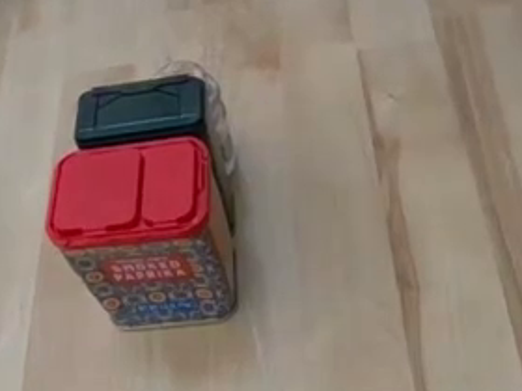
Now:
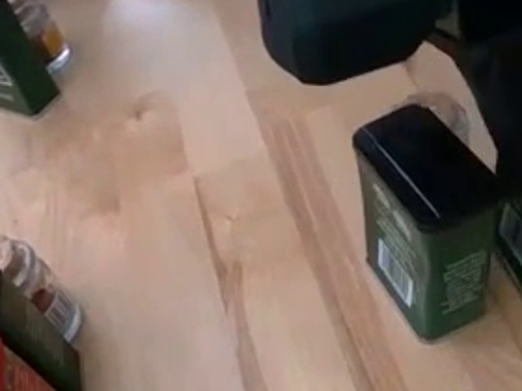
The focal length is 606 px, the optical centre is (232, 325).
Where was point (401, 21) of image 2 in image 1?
moved
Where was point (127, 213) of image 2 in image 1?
[287, 71]
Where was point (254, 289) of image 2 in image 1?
[409, 166]
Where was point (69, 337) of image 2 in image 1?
[225, 177]
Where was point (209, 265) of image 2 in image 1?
[367, 135]
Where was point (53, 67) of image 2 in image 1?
out of view
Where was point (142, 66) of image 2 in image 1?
out of view
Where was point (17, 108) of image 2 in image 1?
out of view
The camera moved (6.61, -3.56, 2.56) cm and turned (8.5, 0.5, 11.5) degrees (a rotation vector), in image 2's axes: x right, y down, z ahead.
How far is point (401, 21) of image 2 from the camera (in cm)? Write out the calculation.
Match in image 1: it moved, so can't triangulate
Depth by eye ≈ 15.9 cm
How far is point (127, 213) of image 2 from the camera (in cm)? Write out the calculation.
Match in image 1: (287, 71)
Lens distortion: small
With the camera's turn undone = (287, 71) rotated by (-8.5, -0.5, -11.5) degrees = (239, 166)
Disparity in x = 239 − 127 = 112 px
Pixels from centre = 239 − 232 = 7 px
Depth = (focal length × move right − pixels from centre × move ahead) / disparity = (606 × 6.61 − 7 × 2.56) / 112 = (4005.66 − 17.92) / 112 = 3987.74 / 112 = 35.6 cm
